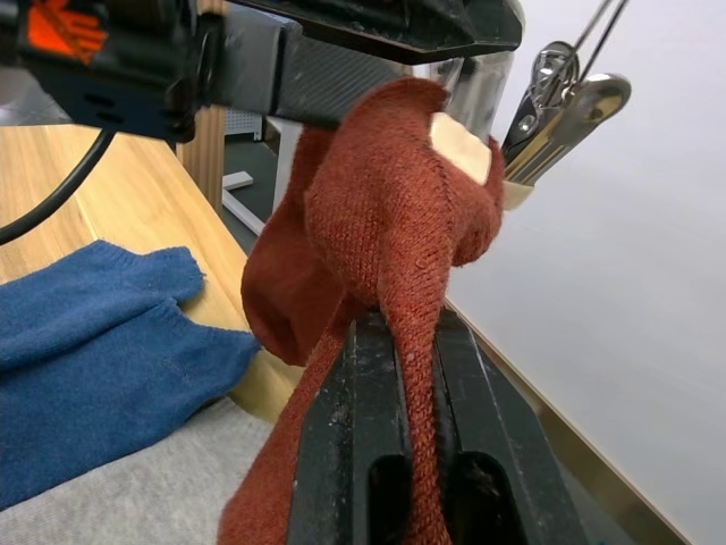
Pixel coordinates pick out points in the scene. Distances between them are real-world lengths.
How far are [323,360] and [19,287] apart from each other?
0.931 feet

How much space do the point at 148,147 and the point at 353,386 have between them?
1.535 feet

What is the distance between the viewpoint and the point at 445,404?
0.065 m

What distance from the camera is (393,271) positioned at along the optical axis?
0.082 metres

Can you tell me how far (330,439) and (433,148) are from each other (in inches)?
2.70

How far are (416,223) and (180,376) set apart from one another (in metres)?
0.221

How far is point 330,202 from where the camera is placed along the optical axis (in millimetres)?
95

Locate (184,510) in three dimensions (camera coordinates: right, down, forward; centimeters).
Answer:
(-8.8, 11.9, 21.7)

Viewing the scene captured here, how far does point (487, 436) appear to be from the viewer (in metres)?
0.060

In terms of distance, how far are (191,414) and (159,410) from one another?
0.017m

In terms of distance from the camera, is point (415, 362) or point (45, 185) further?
point (45, 185)

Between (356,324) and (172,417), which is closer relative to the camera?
(356,324)

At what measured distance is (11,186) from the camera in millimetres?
359

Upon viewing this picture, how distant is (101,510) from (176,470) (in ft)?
0.116

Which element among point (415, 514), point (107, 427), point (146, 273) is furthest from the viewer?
point (146, 273)

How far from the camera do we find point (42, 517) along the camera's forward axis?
0.661 feet

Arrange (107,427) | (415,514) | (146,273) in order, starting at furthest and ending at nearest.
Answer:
1. (146,273)
2. (107,427)
3. (415,514)

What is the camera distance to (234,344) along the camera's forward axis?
27.7 centimetres

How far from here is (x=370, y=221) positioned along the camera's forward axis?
0.090 metres

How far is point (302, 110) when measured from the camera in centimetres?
12.7

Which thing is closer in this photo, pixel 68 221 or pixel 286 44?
pixel 286 44

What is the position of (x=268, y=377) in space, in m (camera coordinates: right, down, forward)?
(-0.060, 0.068, 0.281)

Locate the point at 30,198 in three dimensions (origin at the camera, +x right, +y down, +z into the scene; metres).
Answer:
(-0.269, -0.058, 0.353)
